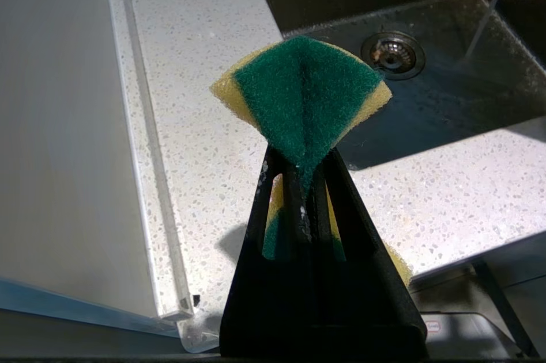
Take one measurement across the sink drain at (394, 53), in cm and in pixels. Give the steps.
Physical size ≈ 11.5 cm
Edge pixels: (371, 36), (419, 73)
Size in pixels = √((419 - 371)² + (73 - 36)²) = 61 px
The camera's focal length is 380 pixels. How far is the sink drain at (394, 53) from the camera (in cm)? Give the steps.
Distance from the camera = focal length · physical size / size in pixels = 380 · 11.5 / 61 = 71.6 cm
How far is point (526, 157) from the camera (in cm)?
34.0
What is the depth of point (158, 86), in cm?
39.3
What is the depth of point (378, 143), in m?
0.61
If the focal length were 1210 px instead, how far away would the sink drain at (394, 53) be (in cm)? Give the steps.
Distance from the camera = focal length · physical size / size in pixels = 1210 · 11.5 / 61 = 228.1 cm
